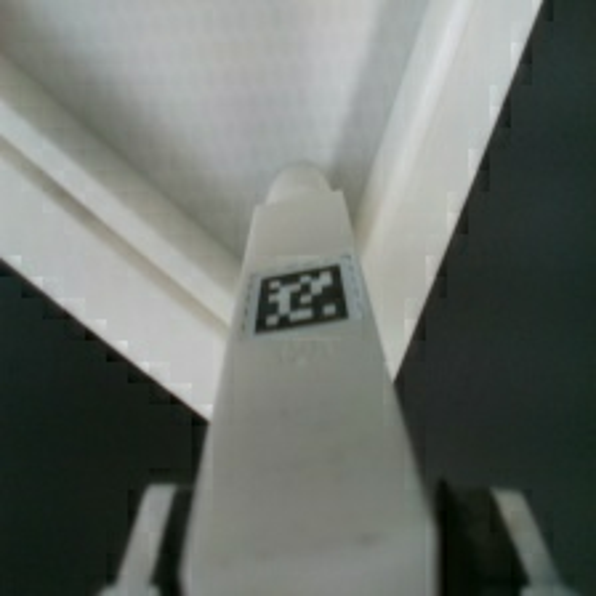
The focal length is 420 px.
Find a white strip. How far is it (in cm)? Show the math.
Pixel: (33, 121)
Edge pixels: (93, 215), (131, 170)
Size in pixels = √((131 - 93)² + (215 - 170)²) = 59 px
Actual size ≈ 2.1 cm
Distance from the camera = focal length · actual size / size in pixels = 420 · 2.1 / 59 = 14.9 cm
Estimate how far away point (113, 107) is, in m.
0.167
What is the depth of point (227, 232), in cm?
17.8
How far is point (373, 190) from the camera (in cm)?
16.5
